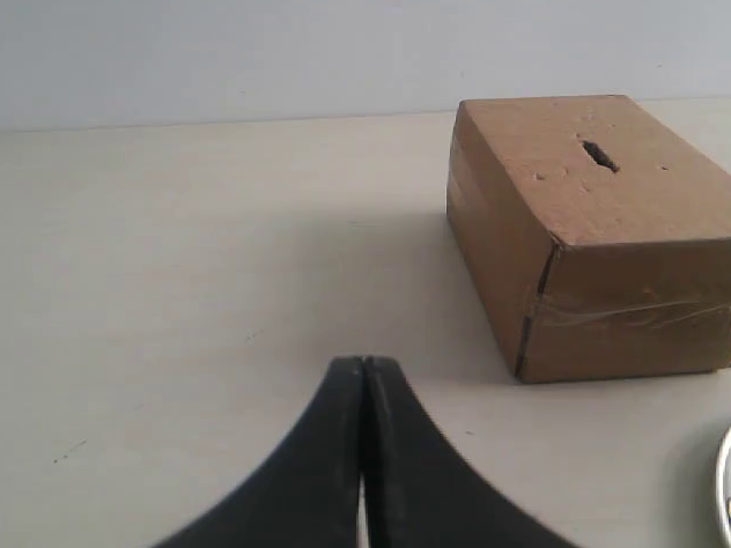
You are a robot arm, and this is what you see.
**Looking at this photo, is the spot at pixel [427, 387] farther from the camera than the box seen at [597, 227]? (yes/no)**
Yes.

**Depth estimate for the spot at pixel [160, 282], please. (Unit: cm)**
40.1 centimetres.

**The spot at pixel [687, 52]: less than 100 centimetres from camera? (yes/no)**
Yes.

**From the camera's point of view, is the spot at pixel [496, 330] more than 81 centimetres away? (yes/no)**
No.

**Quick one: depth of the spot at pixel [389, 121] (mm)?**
629 millimetres.

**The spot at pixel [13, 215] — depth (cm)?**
46.6 centimetres.

